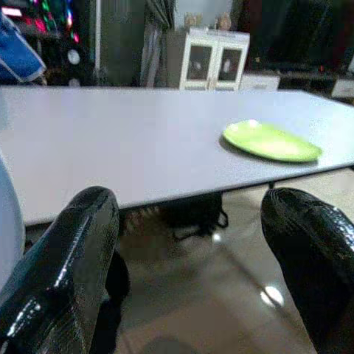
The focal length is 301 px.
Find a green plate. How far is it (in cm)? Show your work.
Position in the image: (271, 141)
Opposite edges: (225, 129), (320, 156)
Span in pixels = √((320 - 225)² + (156 - 129)²) = 99 px
True span ≈ 20.1 cm
Depth = focal length × true span / span in pixels = 301 × 20.1 / 99 = 61.1 cm
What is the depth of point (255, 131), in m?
0.69
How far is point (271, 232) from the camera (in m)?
0.10
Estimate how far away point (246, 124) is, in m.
0.72
